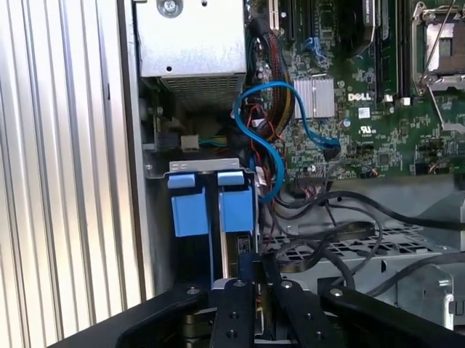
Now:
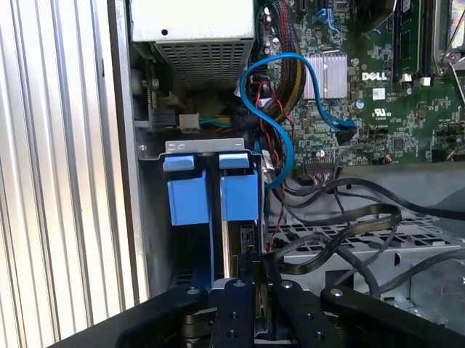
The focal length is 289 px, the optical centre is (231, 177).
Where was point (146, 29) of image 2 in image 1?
[153, 66]
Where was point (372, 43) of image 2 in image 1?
[356, 67]
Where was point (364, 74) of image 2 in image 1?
[350, 95]
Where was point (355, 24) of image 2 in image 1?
[340, 50]
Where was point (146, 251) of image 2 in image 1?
[152, 260]
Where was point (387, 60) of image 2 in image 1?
[371, 82]
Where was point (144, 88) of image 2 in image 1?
[150, 115]
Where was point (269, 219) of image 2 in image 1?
[264, 230]
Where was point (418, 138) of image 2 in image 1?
[402, 153]
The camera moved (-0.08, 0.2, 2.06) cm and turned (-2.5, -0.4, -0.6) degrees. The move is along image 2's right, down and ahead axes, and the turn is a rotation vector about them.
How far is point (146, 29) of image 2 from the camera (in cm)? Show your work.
Same point in image 1: (153, 66)
Lens distortion: small
Without the rotation = (153, 66) rotated by (2.5, 0.4, 0.6) degrees = (155, 51)
Parallax in y = 51 − 29 = 22 px
Pixels from centre = 51 − 177 = -126 px
Depth = (focal length × move down − pixels from centre × move ahead) ÷ parallax = (289 × 0.2 − (-126) × 2.06) ÷ 22 = (57.8 − (-259.56)) ÷ 22 = 317.36 ÷ 22 = 14.4 cm
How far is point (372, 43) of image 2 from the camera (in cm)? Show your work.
Same point in image 1: (356, 67)
Lens distortion: small
Without the rotation = (356, 67) rotated by (2.5, 0.4, 0.6) degrees = (362, 53)
Parallax in x = 362 − 372 = -10 px
Pixels from centre = 362 − 231 = 131 px
Depth = (focal length × move right − pixels from centre × move ahead) ÷ parallax = (289 × (-0.08) − 131 × 2.06) ÷ (-10) = (-23.12 − 269.86) ÷ (-10) = -292.98 ÷ (-10) = 29.3 cm
